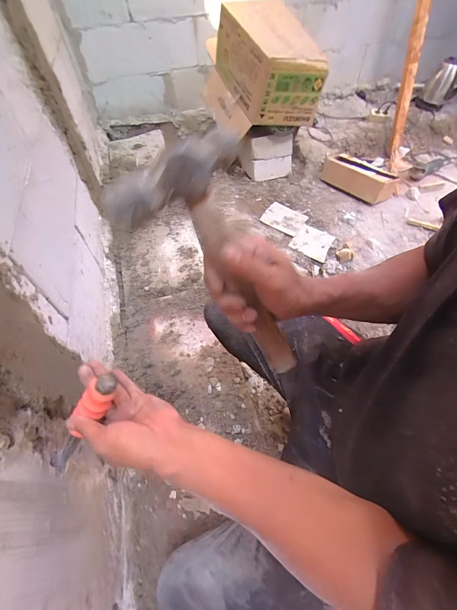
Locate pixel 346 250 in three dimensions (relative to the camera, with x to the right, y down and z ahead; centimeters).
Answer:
(46.3, -21.5, 113.7)

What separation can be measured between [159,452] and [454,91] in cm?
214.6

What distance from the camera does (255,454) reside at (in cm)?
31.6

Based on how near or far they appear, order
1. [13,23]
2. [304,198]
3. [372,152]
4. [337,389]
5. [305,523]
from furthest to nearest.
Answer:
[372,152] > [304,198] > [13,23] > [337,389] > [305,523]

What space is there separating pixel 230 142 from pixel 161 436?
1.18m

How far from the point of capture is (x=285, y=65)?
102.2 cm

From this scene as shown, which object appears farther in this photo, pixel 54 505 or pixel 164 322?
pixel 164 322

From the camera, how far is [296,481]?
0.962 ft

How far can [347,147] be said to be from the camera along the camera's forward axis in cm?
147.2

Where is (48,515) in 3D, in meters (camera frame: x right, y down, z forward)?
(-0.224, 0.260, 0.360)

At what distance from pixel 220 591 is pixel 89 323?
58.3 cm

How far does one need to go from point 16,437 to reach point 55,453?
0.10 m

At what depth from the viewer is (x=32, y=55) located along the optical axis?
2.672 feet

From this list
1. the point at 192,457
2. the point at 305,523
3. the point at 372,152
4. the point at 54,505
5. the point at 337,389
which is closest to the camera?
the point at 305,523

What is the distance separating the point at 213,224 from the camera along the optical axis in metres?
0.24

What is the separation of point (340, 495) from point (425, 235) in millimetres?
1205

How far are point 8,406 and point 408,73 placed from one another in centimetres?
181.1

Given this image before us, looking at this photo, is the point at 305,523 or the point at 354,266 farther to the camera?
the point at 354,266

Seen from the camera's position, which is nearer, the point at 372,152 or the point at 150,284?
the point at 150,284

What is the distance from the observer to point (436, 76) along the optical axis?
57.67 inches

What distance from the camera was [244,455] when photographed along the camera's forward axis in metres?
0.31

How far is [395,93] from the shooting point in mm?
1717

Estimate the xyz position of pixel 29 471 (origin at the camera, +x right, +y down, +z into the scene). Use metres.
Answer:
(-0.238, 0.199, 0.347)
